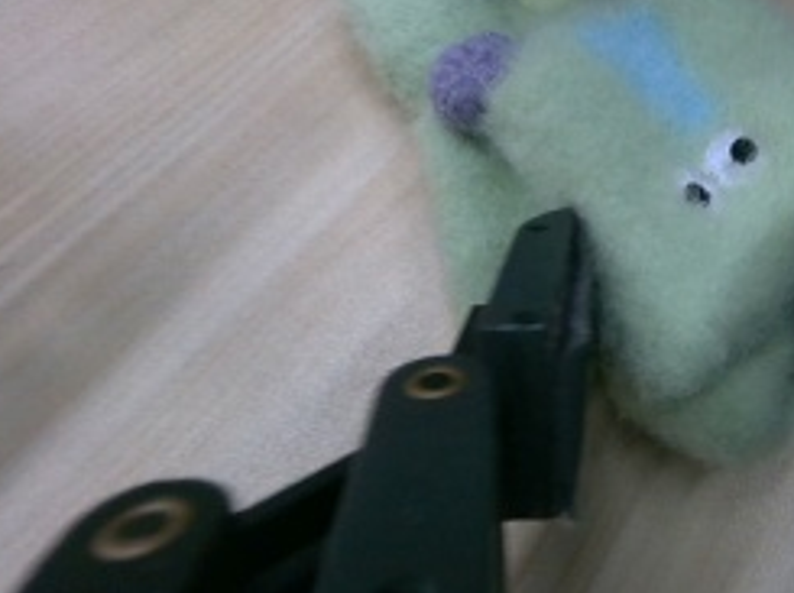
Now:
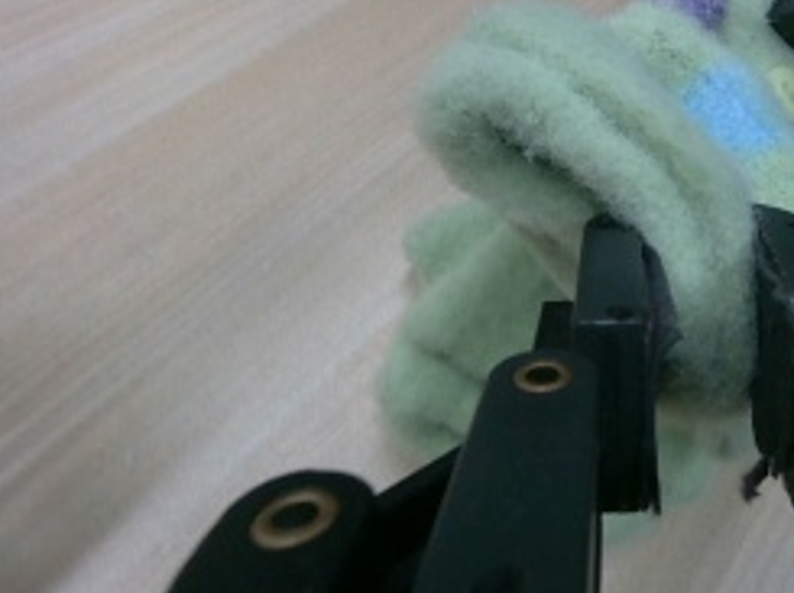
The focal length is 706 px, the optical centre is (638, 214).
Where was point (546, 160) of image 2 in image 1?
moved
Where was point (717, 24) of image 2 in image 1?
moved
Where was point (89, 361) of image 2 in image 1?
[115, 149]
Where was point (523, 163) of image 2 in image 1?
moved
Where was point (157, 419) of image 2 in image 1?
[195, 210]
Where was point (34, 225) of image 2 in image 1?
[45, 8]
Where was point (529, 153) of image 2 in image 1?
moved
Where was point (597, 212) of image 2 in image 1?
moved
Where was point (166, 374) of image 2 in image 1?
[202, 162]
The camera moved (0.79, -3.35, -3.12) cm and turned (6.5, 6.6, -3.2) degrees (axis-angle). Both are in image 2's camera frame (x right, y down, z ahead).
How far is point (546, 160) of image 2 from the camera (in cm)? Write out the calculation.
Same point in image 1: it moved, so can't triangulate
Estimated depth ~ 9.0 cm
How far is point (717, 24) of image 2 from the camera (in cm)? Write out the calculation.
Same point in image 1: it moved, so can't triangulate
Estimated depth ~ 12.8 cm
